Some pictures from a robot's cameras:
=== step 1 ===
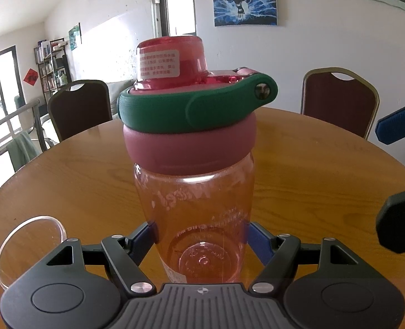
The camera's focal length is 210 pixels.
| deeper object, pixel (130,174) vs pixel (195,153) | pixel (130,174) |
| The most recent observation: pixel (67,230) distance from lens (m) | 0.24 |
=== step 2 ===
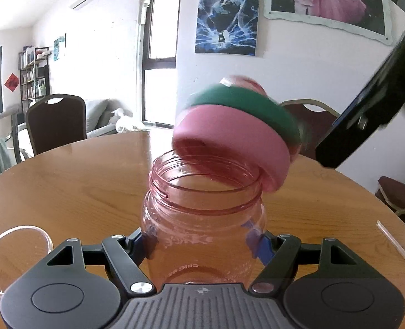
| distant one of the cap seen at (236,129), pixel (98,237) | pixel (98,237) |
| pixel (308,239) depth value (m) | 0.25 |
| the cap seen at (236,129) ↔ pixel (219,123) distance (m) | 0.01 |
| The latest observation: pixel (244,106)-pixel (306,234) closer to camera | pixel (244,106) |
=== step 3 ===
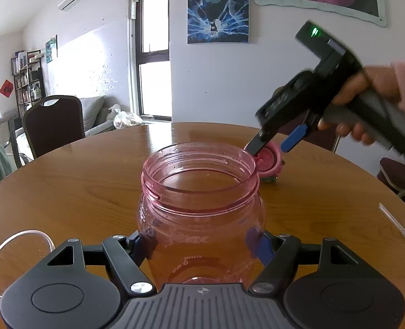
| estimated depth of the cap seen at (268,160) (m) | 0.31 |
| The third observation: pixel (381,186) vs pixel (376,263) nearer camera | pixel (376,263) |
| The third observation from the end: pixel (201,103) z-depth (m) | 0.08 |
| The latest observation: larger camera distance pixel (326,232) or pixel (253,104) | pixel (253,104) |
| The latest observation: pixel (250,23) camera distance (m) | 1.01 |
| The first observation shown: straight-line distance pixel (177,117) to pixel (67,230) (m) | 0.27 |
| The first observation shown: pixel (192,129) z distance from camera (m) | 0.08 |
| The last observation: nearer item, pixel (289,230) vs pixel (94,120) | pixel (289,230) |
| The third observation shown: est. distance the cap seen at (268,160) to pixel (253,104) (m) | 0.99 |
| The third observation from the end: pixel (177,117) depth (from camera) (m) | 0.08 |
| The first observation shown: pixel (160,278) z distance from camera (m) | 0.18 |
